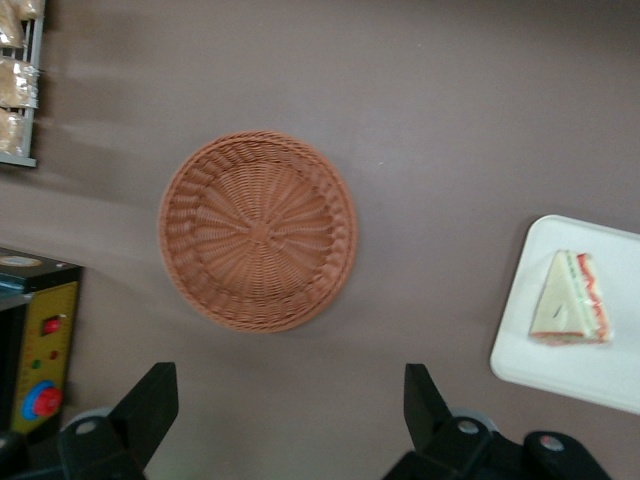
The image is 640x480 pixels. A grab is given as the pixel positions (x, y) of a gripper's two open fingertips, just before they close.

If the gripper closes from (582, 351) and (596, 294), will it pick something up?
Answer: Yes

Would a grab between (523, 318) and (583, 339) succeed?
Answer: No

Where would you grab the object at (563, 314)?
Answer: [[577, 348], [607, 302]]

